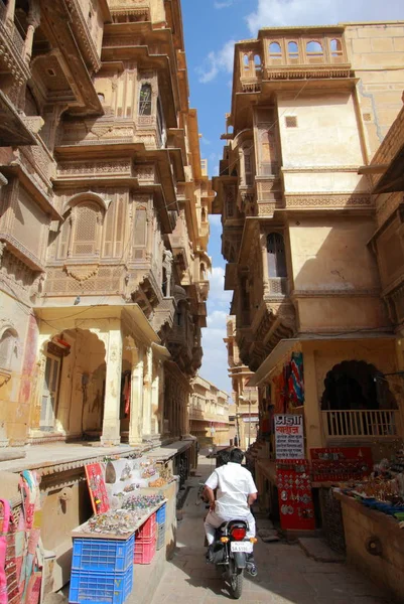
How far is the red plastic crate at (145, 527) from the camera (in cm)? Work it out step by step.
Edges: (155, 511), (155, 537)
Real span: about 33.4 cm
Span in the image = 537 - 511 = 26 px
Focal length: about 400 px
Depth = focal length * real span / span in the image = 400 * 33.4 / 26 = 513.8 cm
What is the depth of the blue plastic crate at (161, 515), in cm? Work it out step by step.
Edges: (161, 505), (161, 524)
Real span: about 30.1 cm
Span in the image = 524 - 505 = 19 px
Depth = focal length * real span / span in the image = 400 * 30.1 / 19 = 633.7 cm
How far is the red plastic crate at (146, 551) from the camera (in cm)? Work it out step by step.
Edges: (144, 538), (144, 565)
Real span: about 35.3 cm
Span in the image = 565 - 538 = 27 px
Depth = focal length * real span / span in the image = 400 * 35.3 / 27 = 523.0 cm
